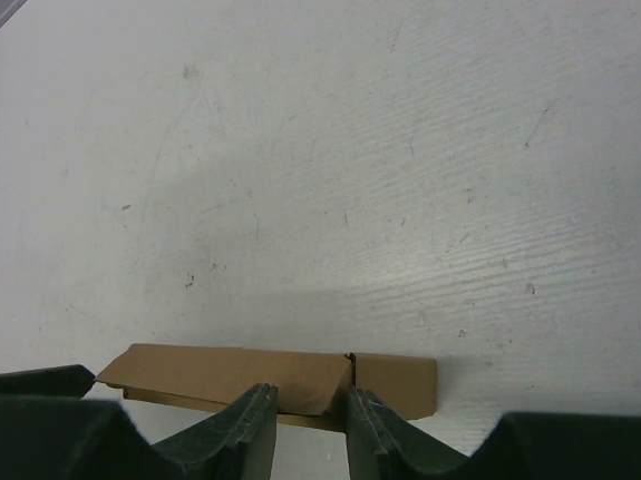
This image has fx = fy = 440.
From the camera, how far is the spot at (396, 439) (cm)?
8.3 centimeters

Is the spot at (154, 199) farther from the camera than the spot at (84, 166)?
No

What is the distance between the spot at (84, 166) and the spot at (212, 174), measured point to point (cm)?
18.7 centimeters

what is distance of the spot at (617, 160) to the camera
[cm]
18.1 centimeters

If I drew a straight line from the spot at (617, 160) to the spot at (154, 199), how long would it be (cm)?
30.7 centimeters

